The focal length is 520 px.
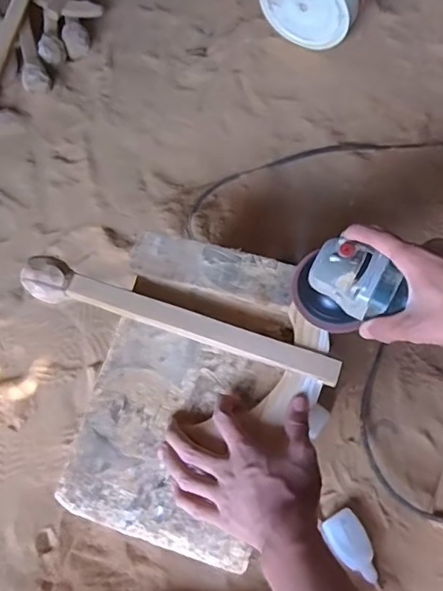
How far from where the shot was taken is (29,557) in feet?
2.213

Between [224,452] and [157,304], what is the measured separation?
0.173 m

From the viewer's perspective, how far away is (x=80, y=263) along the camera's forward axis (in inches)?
32.46

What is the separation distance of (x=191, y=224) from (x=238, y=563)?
489 mm

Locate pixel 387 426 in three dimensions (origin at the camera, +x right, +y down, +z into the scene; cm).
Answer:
(22.3, 17.5, 71.4)

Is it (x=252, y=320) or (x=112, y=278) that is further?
(x=112, y=278)

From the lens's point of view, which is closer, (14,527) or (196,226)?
(14,527)

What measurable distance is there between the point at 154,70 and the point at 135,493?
77.5cm

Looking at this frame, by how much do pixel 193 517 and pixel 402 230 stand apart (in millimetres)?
541

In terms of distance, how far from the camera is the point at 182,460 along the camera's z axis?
52.8 cm

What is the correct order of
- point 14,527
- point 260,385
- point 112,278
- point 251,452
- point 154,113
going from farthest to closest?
point 154,113 > point 112,278 > point 14,527 > point 260,385 > point 251,452

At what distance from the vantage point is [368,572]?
2.081ft

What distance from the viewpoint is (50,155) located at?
2.976 ft

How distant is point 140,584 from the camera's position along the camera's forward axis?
667mm

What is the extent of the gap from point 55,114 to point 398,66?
64.0 cm

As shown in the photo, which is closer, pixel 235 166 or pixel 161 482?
pixel 161 482

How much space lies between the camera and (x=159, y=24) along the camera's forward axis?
39.86 inches

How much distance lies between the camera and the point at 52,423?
0.743 meters

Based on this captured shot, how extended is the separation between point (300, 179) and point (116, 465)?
53.3cm

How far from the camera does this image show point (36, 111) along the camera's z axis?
0.938 meters

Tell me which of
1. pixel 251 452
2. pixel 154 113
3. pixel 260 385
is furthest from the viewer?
pixel 154 113

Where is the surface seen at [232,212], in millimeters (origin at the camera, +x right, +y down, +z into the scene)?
(19, -138, 859)

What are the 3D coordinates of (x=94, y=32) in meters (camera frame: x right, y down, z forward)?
(-0.250, -0.517, 0.998)
